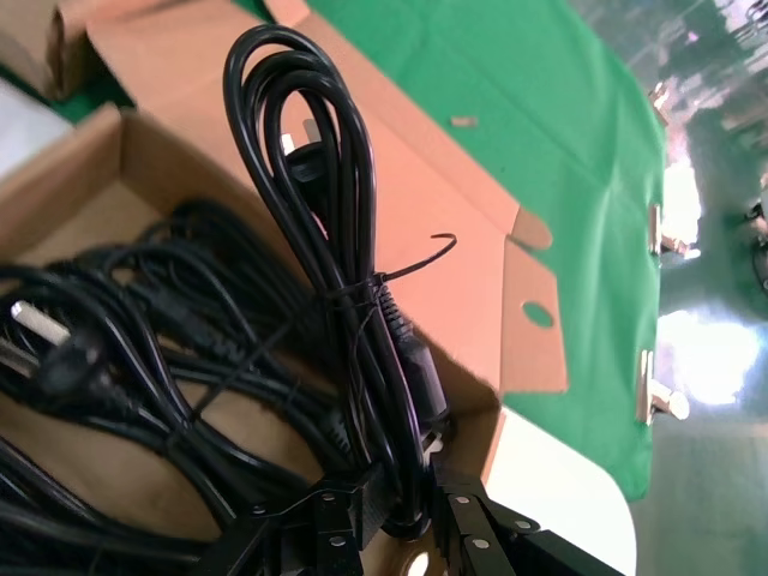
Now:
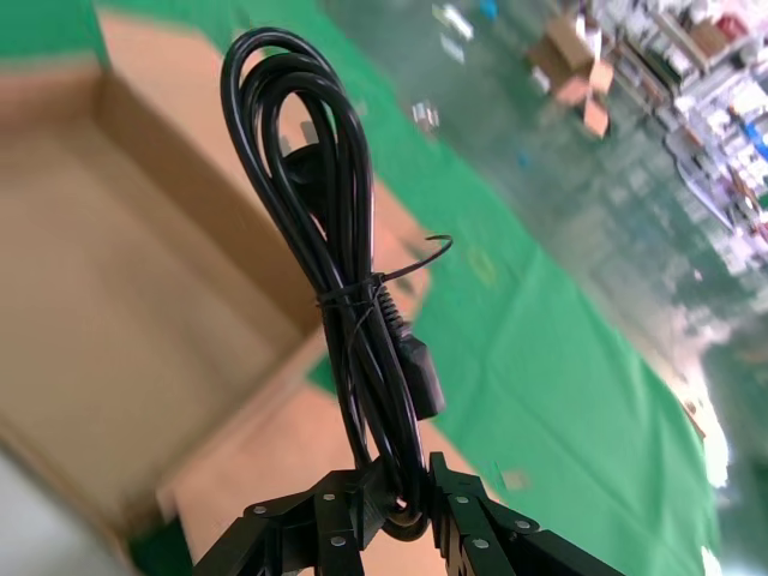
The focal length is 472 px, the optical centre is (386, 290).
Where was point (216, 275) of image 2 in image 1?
out of view
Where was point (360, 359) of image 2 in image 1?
moved
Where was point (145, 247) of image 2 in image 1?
out of view
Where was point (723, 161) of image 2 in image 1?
out of view
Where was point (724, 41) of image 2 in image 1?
out of view
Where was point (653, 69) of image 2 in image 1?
out of view
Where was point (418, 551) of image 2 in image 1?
hidden
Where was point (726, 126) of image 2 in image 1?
out of view
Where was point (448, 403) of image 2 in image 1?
[389, 48]
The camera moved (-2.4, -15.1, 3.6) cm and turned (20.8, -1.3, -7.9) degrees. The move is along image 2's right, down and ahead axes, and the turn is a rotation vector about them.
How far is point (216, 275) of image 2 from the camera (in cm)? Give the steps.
In image 1: out of view, so can't triangulate
Depth by eye ≈ 34.3 cm
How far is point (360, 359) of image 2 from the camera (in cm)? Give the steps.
In image 1: it moved, so can't triangulate
Depth by eye ≈ 13.9 cm
